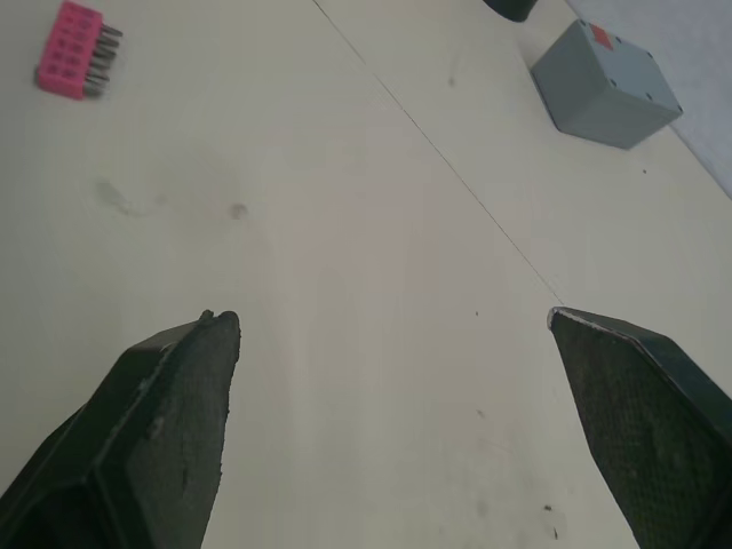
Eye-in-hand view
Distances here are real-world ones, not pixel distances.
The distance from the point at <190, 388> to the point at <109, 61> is 19.4 cm.
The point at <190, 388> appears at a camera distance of 7.3 cm.
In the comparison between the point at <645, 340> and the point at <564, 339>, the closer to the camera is the point at <645, 340>.
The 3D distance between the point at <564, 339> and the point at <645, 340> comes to 2.4 cm.
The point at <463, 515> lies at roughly 19.5 cm from the camera.
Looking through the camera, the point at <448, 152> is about 29.8 cm away.
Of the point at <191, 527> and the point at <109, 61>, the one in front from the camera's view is the point at <191, 527>.
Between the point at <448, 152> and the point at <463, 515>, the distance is 21.4 cm.
